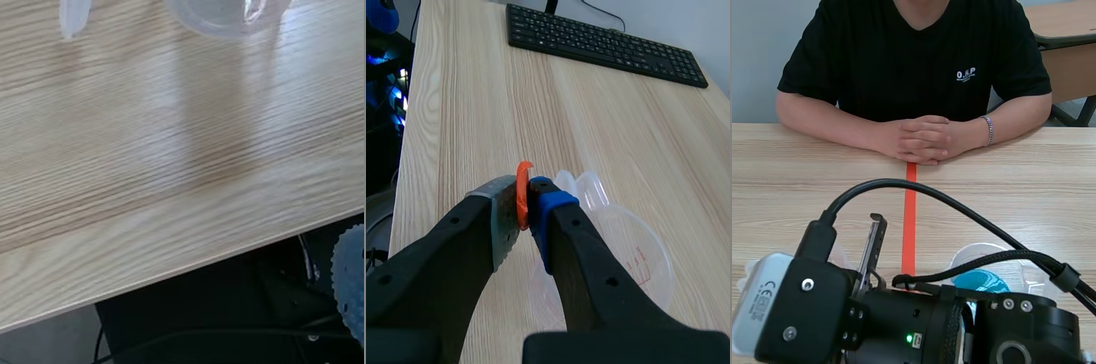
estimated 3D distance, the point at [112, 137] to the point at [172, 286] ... 222 mm
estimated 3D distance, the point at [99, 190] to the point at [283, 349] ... 275 mm
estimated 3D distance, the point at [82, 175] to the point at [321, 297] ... 296 mm
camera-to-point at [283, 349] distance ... 444 mm
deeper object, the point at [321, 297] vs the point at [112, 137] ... the point at [321, 297]
